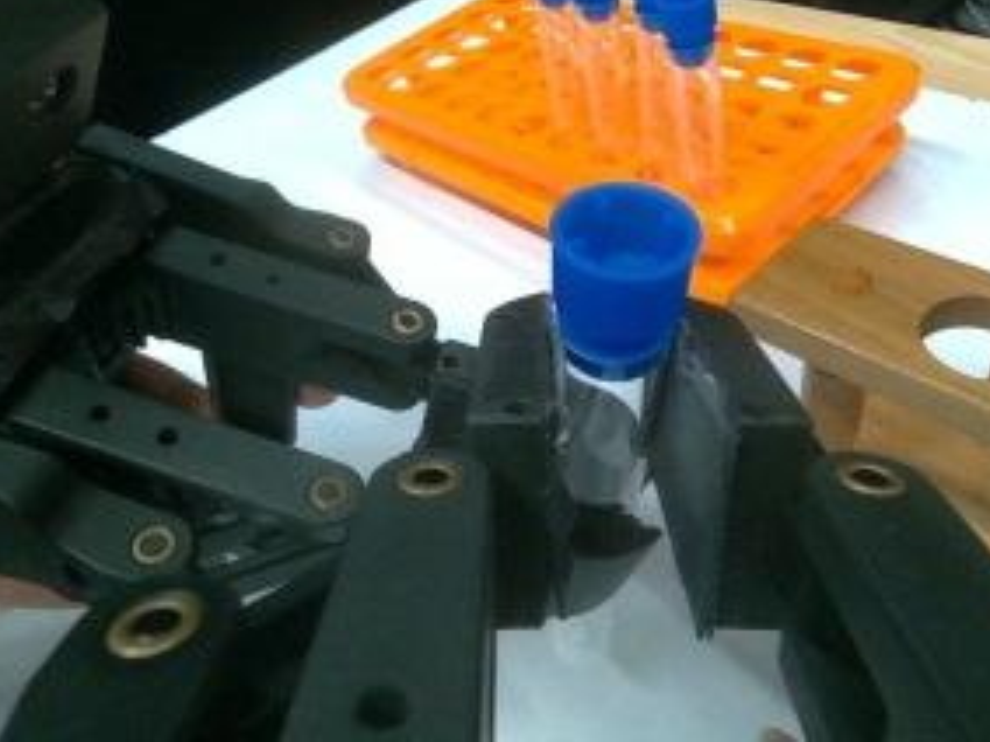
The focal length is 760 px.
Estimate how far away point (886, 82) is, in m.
0.28
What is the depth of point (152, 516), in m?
0.10
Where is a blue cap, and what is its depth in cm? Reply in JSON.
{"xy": [627, 229], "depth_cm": 7.3}
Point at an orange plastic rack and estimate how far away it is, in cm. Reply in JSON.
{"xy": [453, 89], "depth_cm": 35.0}
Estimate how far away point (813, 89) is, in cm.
28.6
